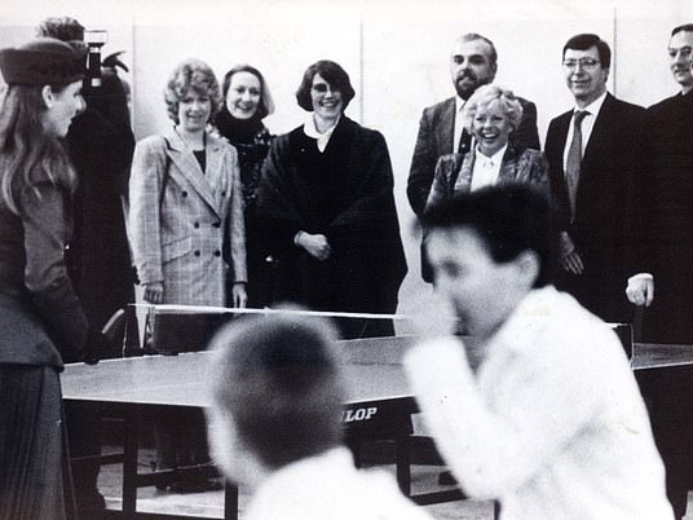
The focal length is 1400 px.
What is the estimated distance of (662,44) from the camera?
14.4ft

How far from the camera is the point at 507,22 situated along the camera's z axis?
4488 millimetres

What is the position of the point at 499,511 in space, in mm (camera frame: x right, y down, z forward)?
(484, 795, 4441)

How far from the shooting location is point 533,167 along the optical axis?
453 cm

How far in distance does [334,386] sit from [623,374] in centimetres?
85

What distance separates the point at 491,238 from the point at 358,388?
627mm

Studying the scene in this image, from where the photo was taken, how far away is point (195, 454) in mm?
4797

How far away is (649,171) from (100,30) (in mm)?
1901

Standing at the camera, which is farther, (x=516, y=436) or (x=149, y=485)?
(x=149, y=485)

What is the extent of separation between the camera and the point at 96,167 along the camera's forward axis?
15.8 feet

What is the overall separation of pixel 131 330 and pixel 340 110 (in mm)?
1065

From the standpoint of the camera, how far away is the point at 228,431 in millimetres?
3662

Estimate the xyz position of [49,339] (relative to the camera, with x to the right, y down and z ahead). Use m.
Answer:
(-0.98, 0.26, 4.66)

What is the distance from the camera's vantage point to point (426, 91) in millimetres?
4551

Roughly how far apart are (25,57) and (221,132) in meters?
0.70

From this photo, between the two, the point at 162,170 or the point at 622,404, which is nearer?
the point at 622,404

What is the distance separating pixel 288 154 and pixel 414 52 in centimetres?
54

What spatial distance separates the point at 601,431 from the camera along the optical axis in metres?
3.98

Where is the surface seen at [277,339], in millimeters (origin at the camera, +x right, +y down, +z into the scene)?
(-223, 256, 4520)

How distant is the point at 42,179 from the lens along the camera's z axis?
4.66 m
